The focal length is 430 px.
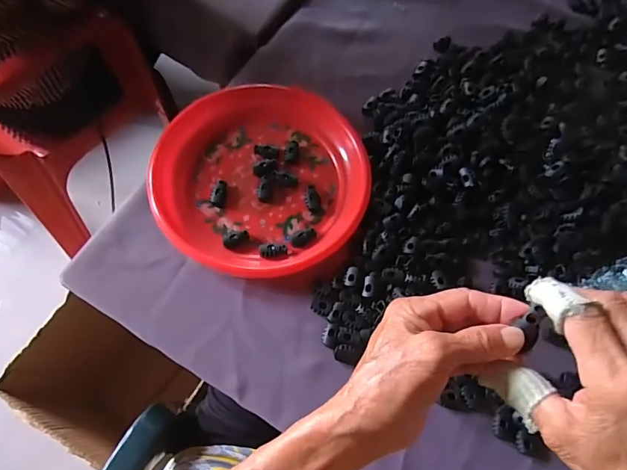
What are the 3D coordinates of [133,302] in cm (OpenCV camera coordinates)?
(-18.1, 6.9, 42.2)

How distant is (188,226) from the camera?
0.460 meters

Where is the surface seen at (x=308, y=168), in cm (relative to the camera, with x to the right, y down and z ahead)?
(-0.7, -7.3, 50.4)

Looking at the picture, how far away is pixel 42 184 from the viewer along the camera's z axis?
0.818m

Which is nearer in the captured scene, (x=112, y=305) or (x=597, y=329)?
(x=597, y=329)

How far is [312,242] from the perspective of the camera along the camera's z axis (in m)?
0.462

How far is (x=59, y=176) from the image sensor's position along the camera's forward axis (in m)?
0.792

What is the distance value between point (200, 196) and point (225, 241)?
6.7 cm

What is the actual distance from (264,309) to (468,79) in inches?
14.05

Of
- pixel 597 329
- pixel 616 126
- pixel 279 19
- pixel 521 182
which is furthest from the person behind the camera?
pixel 279 19

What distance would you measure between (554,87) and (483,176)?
7.43 inches

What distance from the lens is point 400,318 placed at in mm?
254

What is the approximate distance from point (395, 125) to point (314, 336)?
0.826 ft

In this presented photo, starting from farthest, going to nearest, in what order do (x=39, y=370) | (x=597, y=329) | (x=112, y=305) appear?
1. (x=39, y=370)
2. (x=112, y=305)
3. (x=597, y=329)

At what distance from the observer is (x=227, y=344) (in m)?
0.414

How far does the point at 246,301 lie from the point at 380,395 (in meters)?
0.230

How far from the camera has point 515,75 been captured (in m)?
0.563

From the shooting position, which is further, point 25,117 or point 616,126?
point 25,117

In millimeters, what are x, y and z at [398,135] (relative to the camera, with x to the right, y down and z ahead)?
(92, -105, 490)

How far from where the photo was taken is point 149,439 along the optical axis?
1.240ft

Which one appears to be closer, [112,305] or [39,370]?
[112,305]

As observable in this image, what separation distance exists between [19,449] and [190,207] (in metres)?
1.946

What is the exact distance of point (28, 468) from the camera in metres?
1.794
